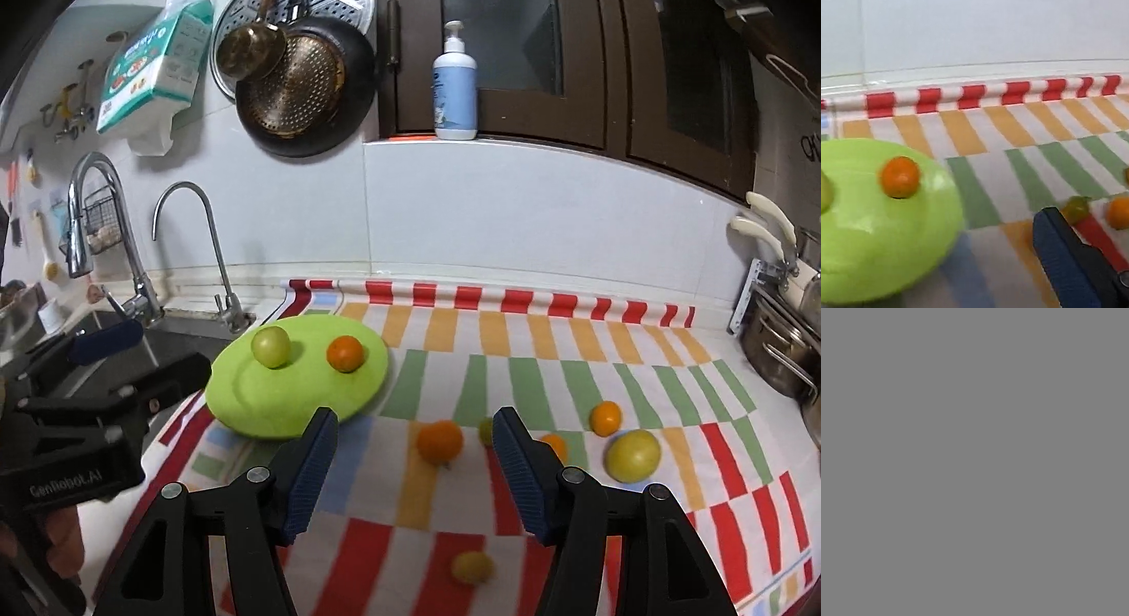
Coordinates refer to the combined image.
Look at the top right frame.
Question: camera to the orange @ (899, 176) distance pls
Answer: 32 centimeters

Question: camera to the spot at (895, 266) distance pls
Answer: 26 centimeters

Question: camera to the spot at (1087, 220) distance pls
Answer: 34 centimeters

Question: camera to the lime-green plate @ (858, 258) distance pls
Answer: 27 centimeters

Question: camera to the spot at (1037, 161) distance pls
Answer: 42 centimeters

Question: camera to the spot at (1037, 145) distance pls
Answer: 45 centimeters

